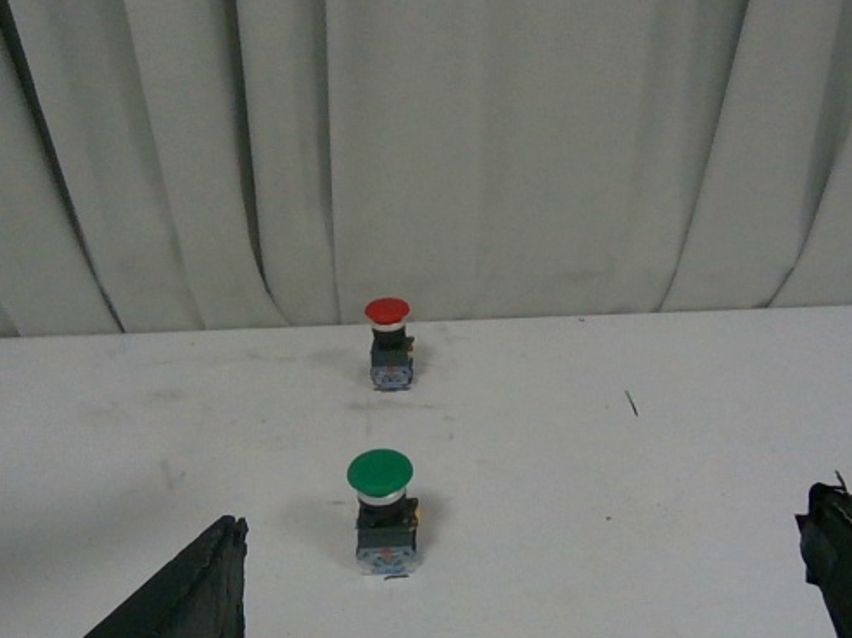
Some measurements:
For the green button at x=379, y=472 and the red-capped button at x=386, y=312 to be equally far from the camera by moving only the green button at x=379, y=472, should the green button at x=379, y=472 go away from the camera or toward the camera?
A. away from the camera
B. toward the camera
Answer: A. away from the camera
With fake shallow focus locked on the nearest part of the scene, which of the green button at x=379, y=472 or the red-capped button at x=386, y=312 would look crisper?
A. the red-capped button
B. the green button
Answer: B. the green button
